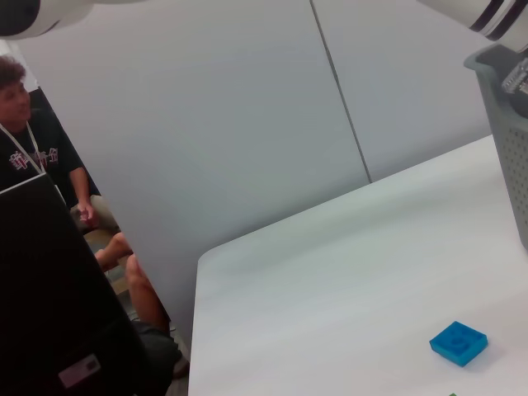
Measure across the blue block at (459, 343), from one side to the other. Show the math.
Physical size ≈ 3.2 cm
Opposite edges: (441, 333), (477, 353)
Apparent size = √((477 − 441)² + (353 − 333)²) = 41 px
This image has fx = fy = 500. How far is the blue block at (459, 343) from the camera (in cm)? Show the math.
Distance from the camera = focal length × physical size / apparent size = 500 × 3.2 / 41 = 39.0 cm
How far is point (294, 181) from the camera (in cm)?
77.2
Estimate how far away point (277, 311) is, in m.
0.556
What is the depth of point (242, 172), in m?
0.755
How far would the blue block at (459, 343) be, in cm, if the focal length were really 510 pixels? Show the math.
Distance from the camera = focal length × physical size / apparent size = 510 × 3.2 / 41 = 39.8 cm
